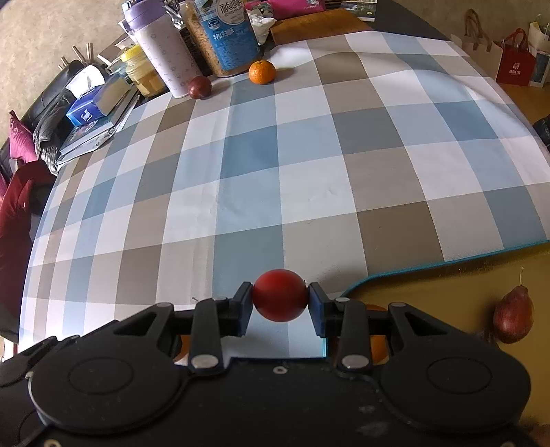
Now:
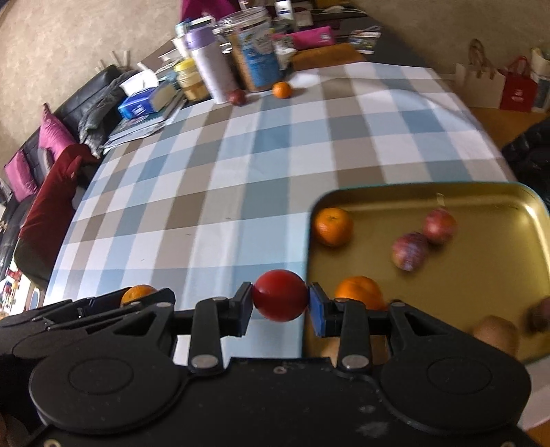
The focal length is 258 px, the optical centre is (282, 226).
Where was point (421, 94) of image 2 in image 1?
[455, 77]
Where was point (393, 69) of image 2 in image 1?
[408, 41]
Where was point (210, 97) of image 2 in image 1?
[168, 89]
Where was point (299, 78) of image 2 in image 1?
[284, 54]
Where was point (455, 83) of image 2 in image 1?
hidden
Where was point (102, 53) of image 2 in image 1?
[64, 49]
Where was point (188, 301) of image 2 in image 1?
hidden
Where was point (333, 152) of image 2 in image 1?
[348, 175]
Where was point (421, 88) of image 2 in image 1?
[450, 68]
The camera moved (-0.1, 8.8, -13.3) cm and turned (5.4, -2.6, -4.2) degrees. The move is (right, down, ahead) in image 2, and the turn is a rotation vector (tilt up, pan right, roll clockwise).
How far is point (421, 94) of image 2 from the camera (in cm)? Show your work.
Match in image 1: (455, 77)
Lens distortion: too large to triangulate
Depth ≈ 39.4 cm
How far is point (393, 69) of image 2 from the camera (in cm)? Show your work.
Match in image 1: (408, 41)
Lens distortion: too large to triangulate
Depth ≈ 45.7 cm
